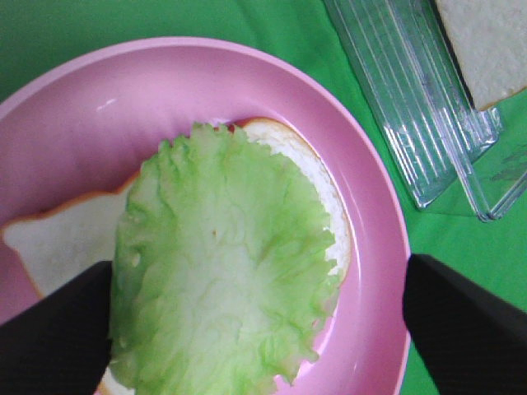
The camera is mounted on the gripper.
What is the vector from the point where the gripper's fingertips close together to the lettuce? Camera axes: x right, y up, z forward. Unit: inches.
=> (-0.5, -0.5, 1.5)
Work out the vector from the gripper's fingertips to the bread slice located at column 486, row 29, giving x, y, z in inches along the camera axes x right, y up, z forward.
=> (6.1, 5.3, 6.3)
